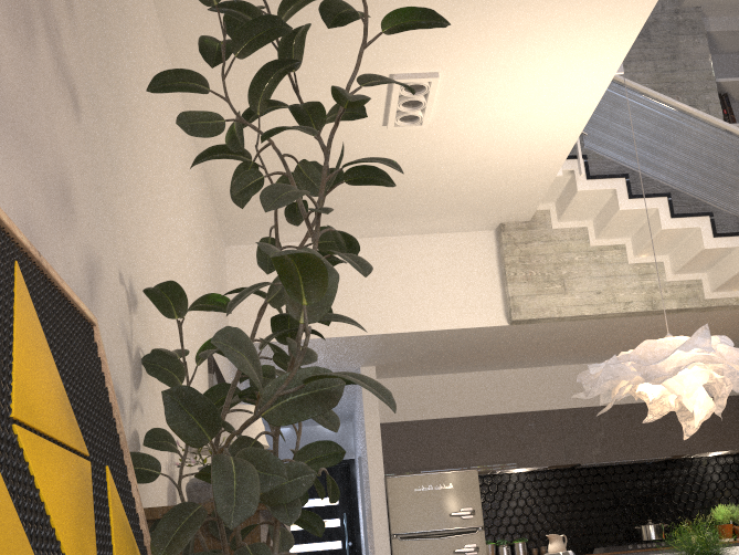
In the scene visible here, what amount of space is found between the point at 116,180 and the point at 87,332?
3.44 feet

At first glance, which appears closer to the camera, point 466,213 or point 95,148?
point 95,148

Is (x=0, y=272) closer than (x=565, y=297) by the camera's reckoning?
Yes

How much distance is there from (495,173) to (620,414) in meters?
3.45

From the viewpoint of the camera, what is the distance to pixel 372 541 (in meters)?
8.79

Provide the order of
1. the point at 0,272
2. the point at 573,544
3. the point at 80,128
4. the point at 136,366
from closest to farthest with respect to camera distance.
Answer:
the point at 0,272
the point at 80,128
the point at 136,366
the point at 573,544

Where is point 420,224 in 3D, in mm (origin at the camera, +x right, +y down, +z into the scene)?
(410, -422, 7873)

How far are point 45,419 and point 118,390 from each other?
1481 mm

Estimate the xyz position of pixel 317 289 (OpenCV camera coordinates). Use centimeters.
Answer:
(-11, 2, 205)

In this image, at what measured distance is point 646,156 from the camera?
284 inches

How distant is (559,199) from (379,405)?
9.55 feet

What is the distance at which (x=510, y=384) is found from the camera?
31.8 ft

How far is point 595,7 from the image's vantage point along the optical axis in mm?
4948

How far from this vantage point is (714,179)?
7.19 meters

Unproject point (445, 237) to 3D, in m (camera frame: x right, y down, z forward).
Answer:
(0.63, -0.33, 8.11)

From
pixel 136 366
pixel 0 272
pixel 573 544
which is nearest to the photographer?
pixel 0 272

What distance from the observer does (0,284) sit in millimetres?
1716

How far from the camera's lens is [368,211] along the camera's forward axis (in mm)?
7495

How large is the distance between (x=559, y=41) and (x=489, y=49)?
0.38m

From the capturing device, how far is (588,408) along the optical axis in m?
9.29

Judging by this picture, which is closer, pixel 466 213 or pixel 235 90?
pixel 235 90

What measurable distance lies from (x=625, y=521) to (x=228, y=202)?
16.5 ft

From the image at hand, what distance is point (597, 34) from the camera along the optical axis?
5212 millimetres
